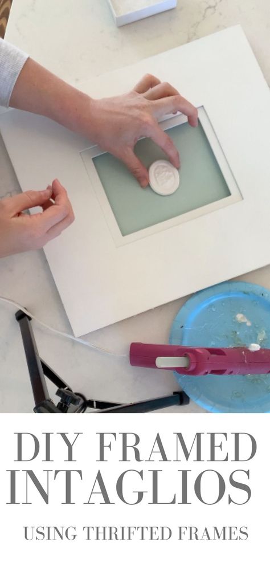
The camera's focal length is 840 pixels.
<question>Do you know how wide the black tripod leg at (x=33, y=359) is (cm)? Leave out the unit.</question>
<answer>1.6</answer>
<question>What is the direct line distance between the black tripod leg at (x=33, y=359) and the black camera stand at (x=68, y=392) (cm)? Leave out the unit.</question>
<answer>8.9</answer>
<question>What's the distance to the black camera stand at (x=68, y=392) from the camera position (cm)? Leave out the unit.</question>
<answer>99.4</answer>
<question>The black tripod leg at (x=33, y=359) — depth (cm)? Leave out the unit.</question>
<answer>106.2</answer>
